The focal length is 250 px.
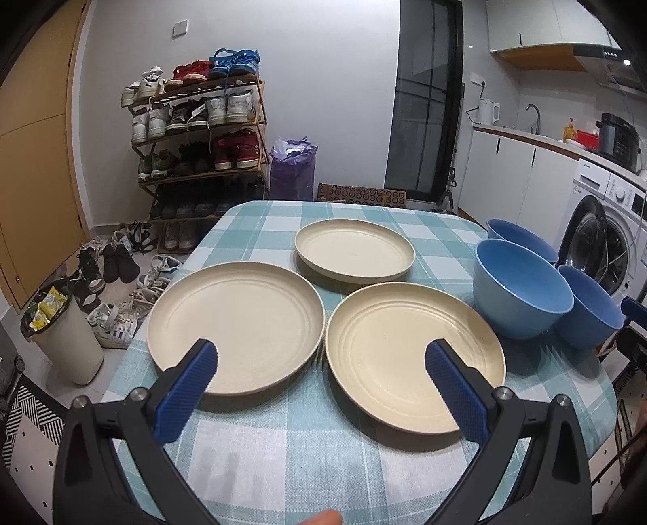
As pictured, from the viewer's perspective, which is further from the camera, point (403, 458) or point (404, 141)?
point (404, 141)

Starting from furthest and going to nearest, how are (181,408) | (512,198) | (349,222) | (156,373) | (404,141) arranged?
(404,141) > (512,198) > (349,222) > (156,373) > (181,408)

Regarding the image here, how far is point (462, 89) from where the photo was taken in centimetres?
141.1

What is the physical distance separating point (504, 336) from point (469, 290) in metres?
0.119

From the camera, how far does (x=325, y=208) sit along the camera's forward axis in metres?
0.607

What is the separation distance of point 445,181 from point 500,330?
2.017 meters

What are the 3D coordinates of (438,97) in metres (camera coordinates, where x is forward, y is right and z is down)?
(1.514, 0.965, -1.413)

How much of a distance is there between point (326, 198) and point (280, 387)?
116.8 centimetres

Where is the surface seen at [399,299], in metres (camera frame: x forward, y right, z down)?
(0.301, 0.098, 0.040)

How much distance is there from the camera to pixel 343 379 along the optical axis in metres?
0.199

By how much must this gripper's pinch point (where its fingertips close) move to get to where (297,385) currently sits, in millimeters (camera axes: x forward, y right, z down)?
(80, -22, 73)

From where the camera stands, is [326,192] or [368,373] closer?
[368,373]

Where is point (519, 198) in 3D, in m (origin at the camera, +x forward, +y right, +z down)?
(1.211, 1.311, -0.462)

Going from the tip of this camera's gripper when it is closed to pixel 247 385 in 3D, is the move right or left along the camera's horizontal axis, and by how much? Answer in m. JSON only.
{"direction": "left", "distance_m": 0.067}

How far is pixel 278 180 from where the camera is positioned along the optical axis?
976 mm

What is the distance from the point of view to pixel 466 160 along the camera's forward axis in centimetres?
177.4

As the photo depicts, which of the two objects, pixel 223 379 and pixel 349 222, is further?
pixel 349 222

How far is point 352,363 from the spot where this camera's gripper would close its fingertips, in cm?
11.2

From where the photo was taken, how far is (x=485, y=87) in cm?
136.3

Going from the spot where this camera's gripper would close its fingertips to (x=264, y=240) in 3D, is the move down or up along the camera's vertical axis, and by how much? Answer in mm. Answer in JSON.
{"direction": "up", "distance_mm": 86}

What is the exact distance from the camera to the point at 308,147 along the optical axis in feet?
2.932

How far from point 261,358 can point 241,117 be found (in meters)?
0.980

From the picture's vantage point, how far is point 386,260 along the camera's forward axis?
1.338 feet

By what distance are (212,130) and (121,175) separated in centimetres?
88.2

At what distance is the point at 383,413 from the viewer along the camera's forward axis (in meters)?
0.177

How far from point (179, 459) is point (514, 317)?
0.352 metres

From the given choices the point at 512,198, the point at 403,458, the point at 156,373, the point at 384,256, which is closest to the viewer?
the point at 403,458
